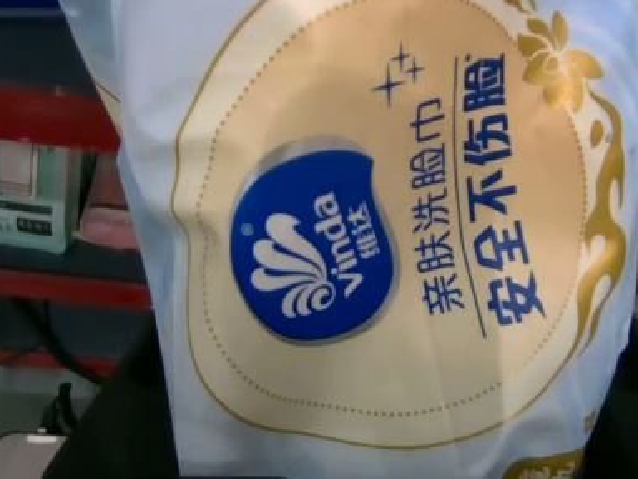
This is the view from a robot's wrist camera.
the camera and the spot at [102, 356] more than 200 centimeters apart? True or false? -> False.
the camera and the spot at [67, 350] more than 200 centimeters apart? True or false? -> False.
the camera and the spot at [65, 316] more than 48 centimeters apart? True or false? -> True.
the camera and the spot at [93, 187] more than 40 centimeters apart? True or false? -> True.
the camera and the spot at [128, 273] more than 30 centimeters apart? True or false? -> True.
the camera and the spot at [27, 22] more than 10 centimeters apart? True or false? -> True.
